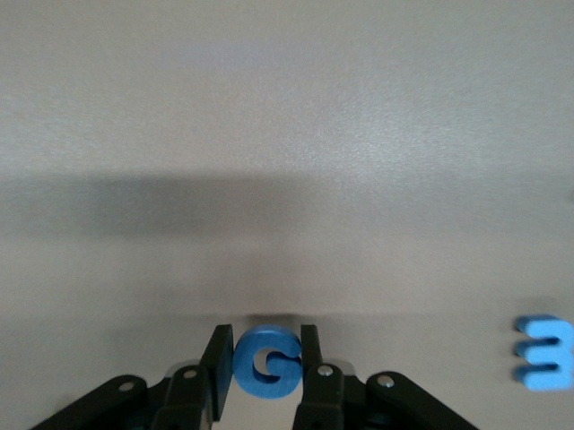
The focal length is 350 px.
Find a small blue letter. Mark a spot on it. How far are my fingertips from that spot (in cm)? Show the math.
Where the fingertips would meet: at (266, 342), depth ≈ 16.4 cm
Small blue letter: at (278, 384), depth ≈ 14.8 cm
Forward = object depth - fingertip depth = 14.8 - 16.4 = -1.6 cm
Right of the fingertips ≈ 0.6 cm
Down from the fingertips ≈ 1.3 cm
Straight-line distance = √(forward² + right² + down²) = √((-1.6)² + 0.6² + 1.3²) = 2.1 cm
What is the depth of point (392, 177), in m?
0.164
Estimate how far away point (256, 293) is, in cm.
17.0
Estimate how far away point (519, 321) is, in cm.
17.4
